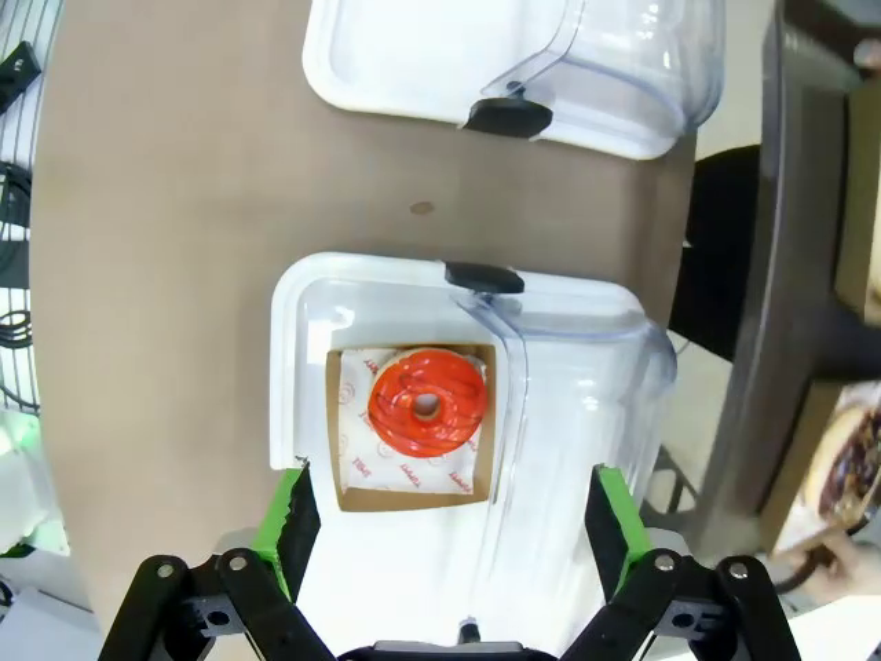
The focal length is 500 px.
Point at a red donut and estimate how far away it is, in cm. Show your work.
Location: (438, 372)
Edge pixels: (386, 443), (468, 361)
Apparent size = √((468 − 386)² + (443 − 361)²) = 116 px
Real size ≈ 9.2 cm
Depth = focal length × real size / apparent size = 500 × 9.2 / 116 = 39.7 cm
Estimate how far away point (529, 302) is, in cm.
38.9
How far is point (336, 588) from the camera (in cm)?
44.7
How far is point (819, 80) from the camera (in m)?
0.205
